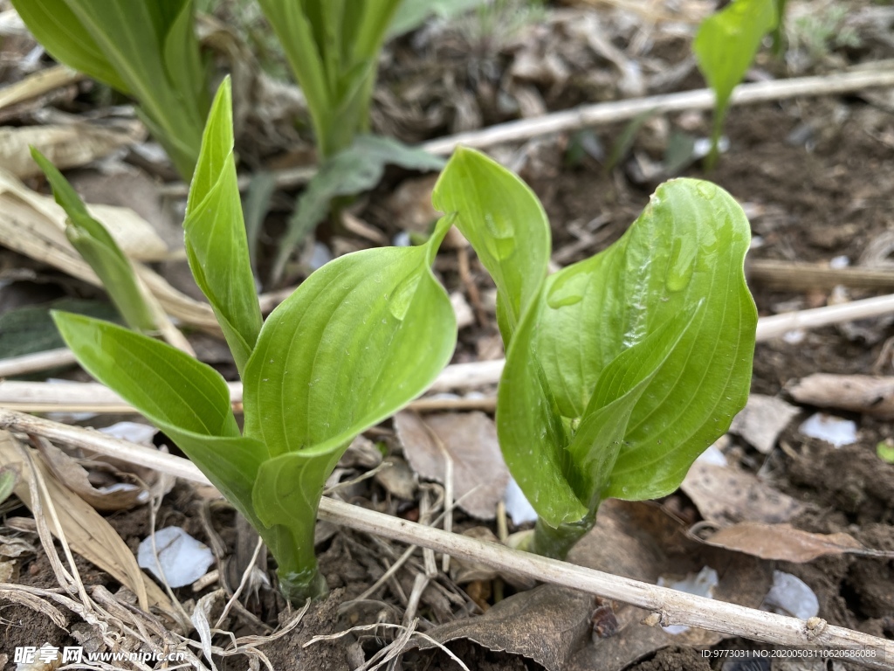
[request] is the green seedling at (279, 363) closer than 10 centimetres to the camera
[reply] no
